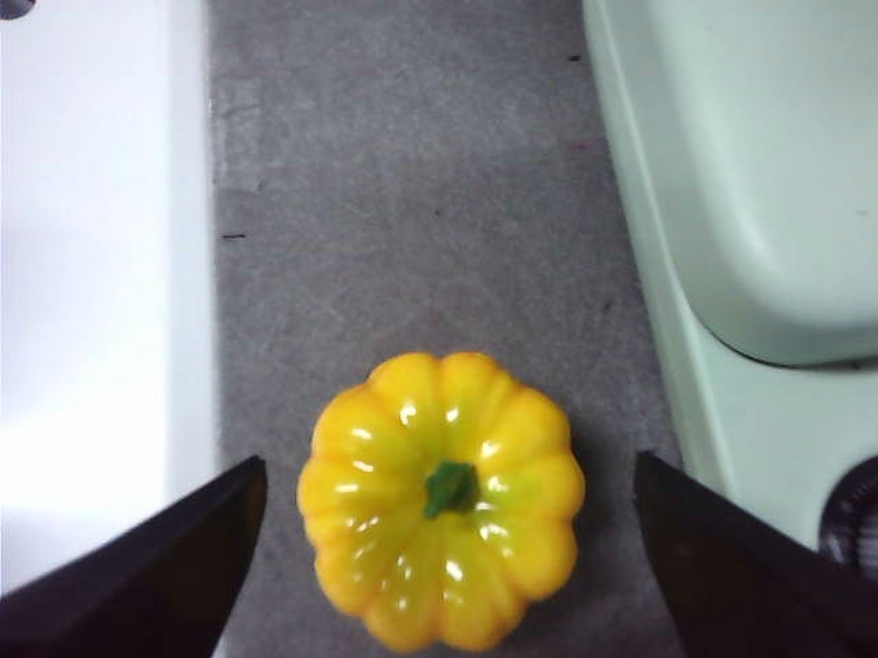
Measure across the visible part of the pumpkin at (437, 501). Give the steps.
True size ≈ 7.3 cm
Opposite edges: (298, 504), (583, 498)
Size in the image = √((583 - 298)² + (504 - 498)²) = 285 px
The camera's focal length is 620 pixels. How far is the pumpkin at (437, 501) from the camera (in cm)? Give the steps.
Depth = focal length × true size / size in the image = 620 × 7.3 / 285 = 15.9 cm
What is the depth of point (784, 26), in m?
0.15
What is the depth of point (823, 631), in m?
0.07
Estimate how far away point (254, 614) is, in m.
0.20
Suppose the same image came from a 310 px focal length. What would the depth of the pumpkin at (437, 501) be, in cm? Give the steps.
Depth = focal length × true size / size in the image = 310 × 7.3 / 285 = 7.9 cm
